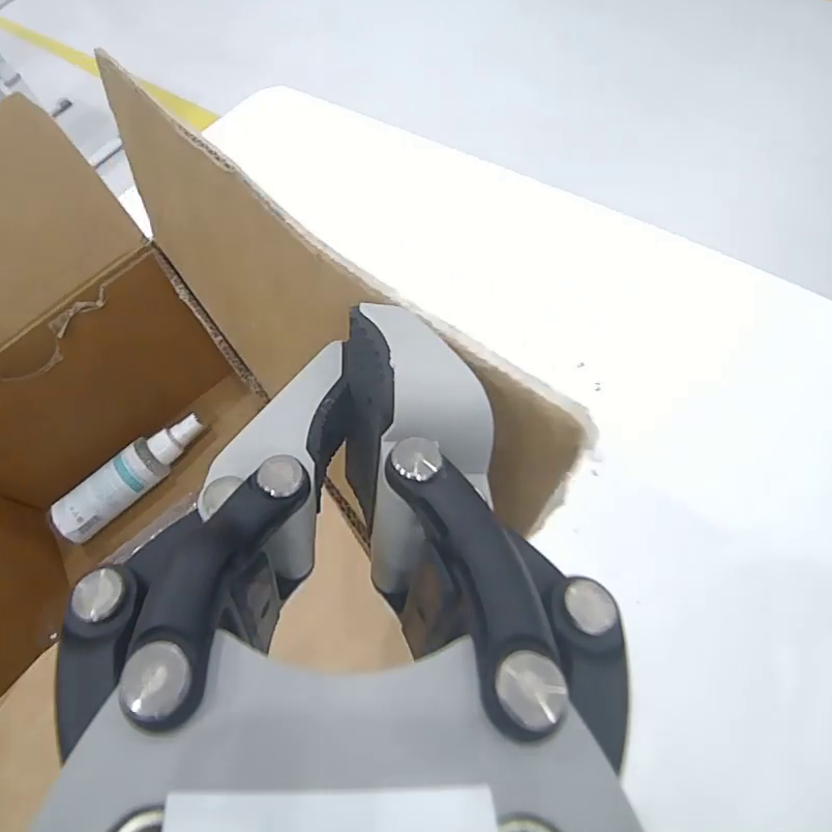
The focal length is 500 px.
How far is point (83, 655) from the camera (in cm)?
6.2
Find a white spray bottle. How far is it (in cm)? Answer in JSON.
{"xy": [124, 481], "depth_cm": 38.7}
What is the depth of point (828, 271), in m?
0.975
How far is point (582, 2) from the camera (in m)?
1.715
